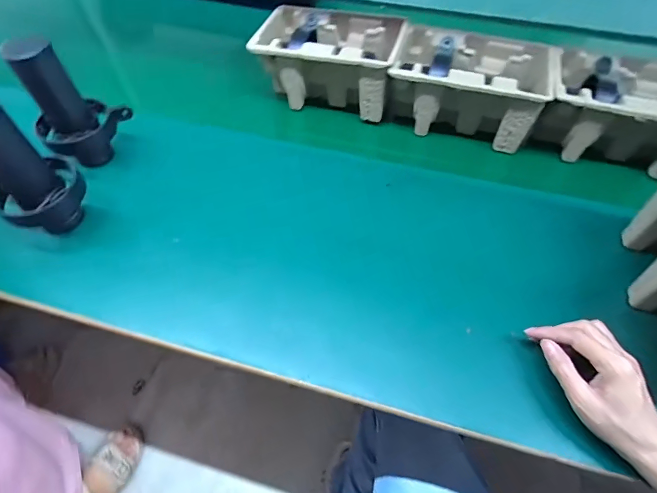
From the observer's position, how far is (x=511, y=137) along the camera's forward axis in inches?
22.86

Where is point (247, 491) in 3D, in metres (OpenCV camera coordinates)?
(-0.204, 0.619, 0.987)

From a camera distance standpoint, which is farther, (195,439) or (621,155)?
(195,439)

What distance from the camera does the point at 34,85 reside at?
1.577ft

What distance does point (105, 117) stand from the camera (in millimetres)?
560

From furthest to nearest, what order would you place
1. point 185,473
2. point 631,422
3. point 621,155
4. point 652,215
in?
point 185,473 > point 621,155 > point 652,215 > point 631,422

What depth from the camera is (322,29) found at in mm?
637

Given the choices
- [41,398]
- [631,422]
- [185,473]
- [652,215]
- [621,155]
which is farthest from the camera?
[41,398]

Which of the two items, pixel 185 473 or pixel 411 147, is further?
pixel 185 473

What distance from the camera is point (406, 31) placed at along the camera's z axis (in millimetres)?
602

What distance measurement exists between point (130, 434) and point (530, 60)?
1214 mm

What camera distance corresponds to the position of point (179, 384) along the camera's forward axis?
1099 millimetres

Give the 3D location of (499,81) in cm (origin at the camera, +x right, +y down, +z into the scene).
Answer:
(23.6, -22.7, 53.7)

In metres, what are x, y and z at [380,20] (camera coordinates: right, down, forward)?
(0.084, -0.364, 0.630)

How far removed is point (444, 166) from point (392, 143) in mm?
95

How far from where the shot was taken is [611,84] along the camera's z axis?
0.53 meters

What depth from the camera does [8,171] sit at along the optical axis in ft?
1.41

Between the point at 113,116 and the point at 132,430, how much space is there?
855mm

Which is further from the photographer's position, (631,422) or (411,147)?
(411,147)

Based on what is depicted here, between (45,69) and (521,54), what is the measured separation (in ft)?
2.11

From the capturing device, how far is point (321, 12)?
2.136ft

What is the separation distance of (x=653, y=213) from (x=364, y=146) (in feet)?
1.35

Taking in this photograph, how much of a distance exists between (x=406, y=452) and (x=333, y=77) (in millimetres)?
622
